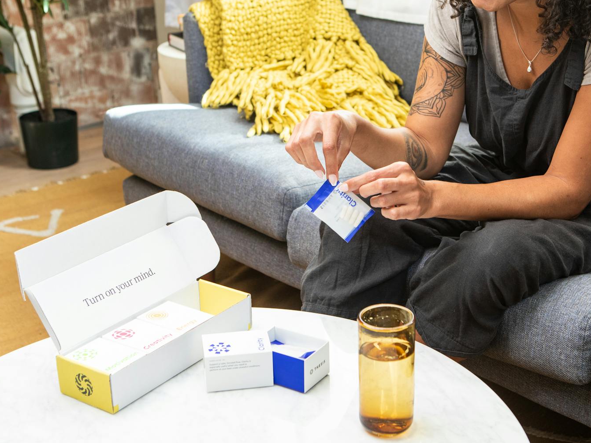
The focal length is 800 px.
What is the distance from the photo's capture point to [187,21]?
220cm

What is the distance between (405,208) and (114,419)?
509 mm

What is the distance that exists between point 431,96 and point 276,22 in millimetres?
811

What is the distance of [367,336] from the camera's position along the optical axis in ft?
2.74

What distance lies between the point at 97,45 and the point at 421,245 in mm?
2553

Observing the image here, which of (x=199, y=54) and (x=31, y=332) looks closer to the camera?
(x=31, y=332)

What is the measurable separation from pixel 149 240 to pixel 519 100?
70cm

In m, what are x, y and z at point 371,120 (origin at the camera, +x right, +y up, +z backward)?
(0.20, 0.26, -2.03)

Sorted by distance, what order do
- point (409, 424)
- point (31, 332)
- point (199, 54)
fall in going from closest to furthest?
point (409, 424) → point (31, 332) → point (199, 54)

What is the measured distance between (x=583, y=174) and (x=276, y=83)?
1019mm

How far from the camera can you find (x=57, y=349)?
0.97 meters

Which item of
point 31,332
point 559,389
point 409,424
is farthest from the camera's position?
point 31,332

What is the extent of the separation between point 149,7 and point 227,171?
211cm

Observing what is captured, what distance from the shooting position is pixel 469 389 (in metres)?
0.94

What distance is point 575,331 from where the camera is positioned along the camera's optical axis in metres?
1.15

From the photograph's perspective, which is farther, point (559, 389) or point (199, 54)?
point (199, 54)

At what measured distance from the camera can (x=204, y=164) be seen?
6.22 ft

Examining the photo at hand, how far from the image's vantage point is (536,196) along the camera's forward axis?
126 centimetres

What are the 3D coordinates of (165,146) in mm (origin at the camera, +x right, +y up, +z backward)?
(-325, 188, -2018)

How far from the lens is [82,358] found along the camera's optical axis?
3.10 feet

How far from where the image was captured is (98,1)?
137 inches

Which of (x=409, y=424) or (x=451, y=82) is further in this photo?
(x=451, y=82)

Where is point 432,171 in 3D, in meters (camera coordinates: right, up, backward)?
(0.26, 0.09, -1.48)
